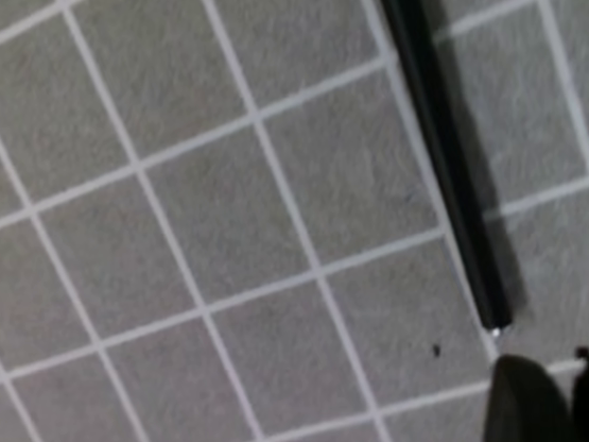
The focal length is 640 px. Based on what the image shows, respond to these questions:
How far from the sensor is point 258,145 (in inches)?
7.22

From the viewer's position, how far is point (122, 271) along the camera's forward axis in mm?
201

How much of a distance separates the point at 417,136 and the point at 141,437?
0.13 meters

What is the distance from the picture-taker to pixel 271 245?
0.626 ft

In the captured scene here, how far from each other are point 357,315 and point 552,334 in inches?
2.16

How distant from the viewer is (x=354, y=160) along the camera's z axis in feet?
0.59

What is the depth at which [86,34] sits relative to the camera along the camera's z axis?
18.3cm

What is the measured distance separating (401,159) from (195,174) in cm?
5.9

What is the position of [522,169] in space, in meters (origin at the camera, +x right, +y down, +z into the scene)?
(0.061, -0.014, 0.173)

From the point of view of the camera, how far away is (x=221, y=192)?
0.19 meters

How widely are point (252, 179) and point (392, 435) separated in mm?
91

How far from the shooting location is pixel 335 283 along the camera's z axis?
0.19m

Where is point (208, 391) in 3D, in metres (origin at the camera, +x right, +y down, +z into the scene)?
(-0.028, 0.055, 0.208)

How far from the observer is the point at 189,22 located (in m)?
0.18

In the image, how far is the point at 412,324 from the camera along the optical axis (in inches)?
7.48

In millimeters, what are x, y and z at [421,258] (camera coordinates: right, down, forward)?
(36, 11, 184)

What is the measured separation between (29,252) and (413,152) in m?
0.12

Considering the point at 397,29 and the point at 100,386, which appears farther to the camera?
the point at 100,386

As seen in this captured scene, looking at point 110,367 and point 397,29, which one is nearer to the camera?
point 397,29

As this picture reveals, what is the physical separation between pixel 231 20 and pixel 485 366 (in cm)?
12.1
